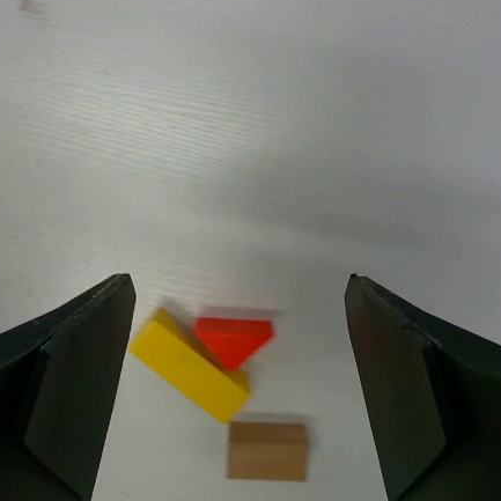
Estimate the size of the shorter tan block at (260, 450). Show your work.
True span ≈ 4.7 cm
Edge pixels: (230, 450), (308, 452)
Span in pixels = √((308 − 230)² + (452 − 450)²) = 78 px
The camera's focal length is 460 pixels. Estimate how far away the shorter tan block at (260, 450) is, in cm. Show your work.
Distance = focal length × true span / span in pixels = 460 × 4.7 / 78 = 27.7 cm
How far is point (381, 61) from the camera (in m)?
0.27
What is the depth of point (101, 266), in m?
0.28
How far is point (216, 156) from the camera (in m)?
0.28
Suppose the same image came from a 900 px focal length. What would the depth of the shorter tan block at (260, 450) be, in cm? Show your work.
Distance = focal length × true span / span in pixels = 900 × 4.7 / 78 = 54.2 cm
